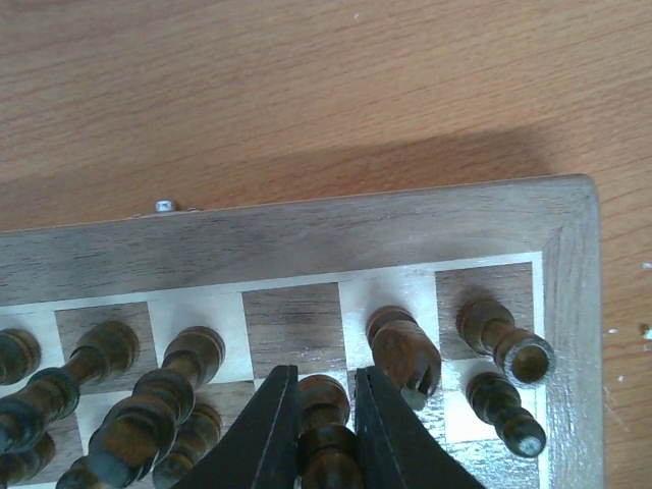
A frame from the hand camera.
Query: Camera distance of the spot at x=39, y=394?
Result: around 9.1 cm
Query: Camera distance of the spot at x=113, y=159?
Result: around 14.5 cm
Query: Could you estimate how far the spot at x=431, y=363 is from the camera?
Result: around 9.1 cm
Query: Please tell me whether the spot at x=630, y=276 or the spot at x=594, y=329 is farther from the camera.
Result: the spot at x=630, y=276
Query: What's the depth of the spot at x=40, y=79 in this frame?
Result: around 14.1 cm
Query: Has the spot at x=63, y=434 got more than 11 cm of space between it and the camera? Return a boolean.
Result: true
